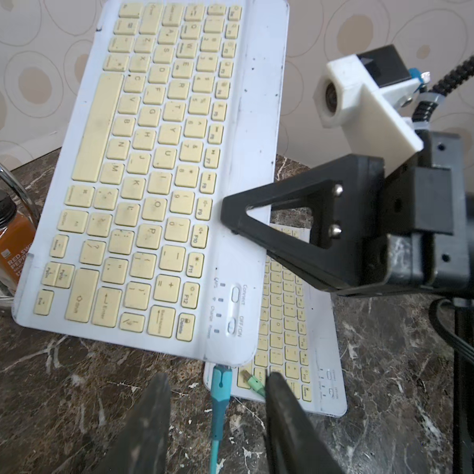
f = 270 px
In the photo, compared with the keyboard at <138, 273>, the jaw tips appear lower.
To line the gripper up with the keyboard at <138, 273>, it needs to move 0.05 meters left.
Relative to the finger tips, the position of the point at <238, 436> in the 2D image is lower.
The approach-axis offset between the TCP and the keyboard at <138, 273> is 0.07 meters.
